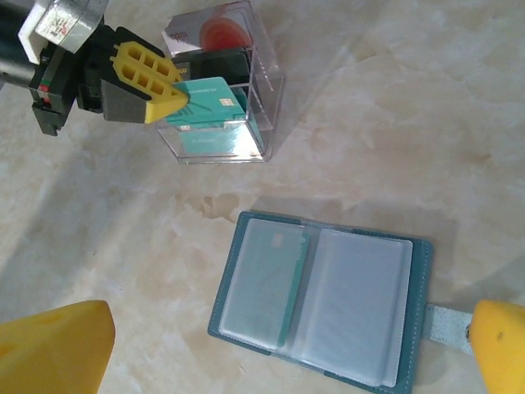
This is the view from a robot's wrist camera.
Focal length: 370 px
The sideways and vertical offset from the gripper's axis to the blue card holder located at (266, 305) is 1.8 centimeters to the left and 13.2 centimeters down.
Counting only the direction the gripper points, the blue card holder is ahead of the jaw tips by 14.0 centimeters.
